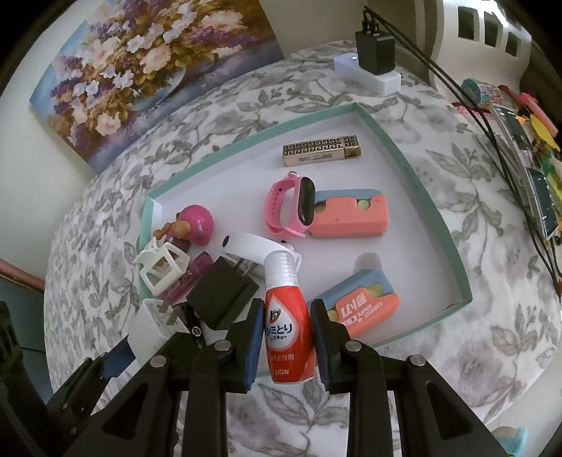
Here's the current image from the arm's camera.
Query: When a scanner sweeps this picture from top to bottom, does it reach the gold harmonica later than the red bottle at (x=289, y=343)?
(1) no (2) yes
Result: (1)
Query: To make space for a caption beside the gold harmonica, away from the black adapter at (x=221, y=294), should the image be padded on the right or left edge?
(1) left (2) right
Result: (2)
Query: If a line-scan sensor read this frame column by column starting from the left edge, which would it capture first, the gold harmonica or the black adapter?
(1) the black adapter (2) the gold harmonica
Result: (1)
Query: Switching sharp focus from the red bottle at (x=289, y=343) to the gold harmonica, should the focus distance move nearer or farther?
(1) farther (2) nearer
Result: (1)
Query: Which statement about distance from the camera is true: the gold harmonica is nearer or the red bottle at (x=289, y=343) is nearer?
(1) the gold harmonica is nearer (2) the red bottle is nearer
Result: (2)
